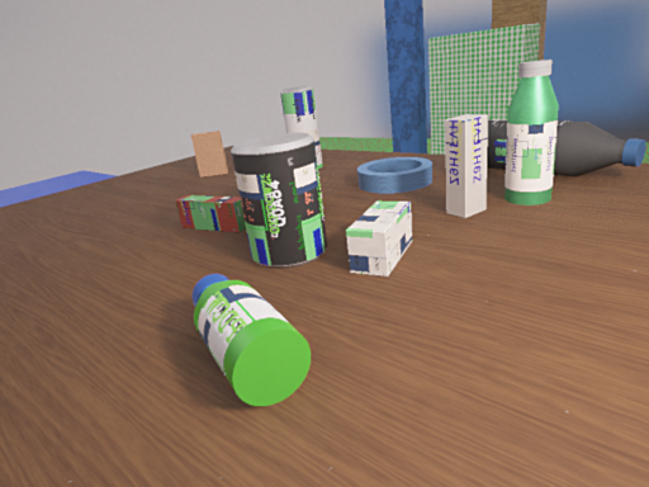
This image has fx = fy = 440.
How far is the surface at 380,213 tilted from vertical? 90°
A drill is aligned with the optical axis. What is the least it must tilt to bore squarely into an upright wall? 22°
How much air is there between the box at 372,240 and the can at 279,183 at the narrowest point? 1.5 inches
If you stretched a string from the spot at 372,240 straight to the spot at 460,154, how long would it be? 6.1 inches
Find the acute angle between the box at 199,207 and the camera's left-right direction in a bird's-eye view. 27°
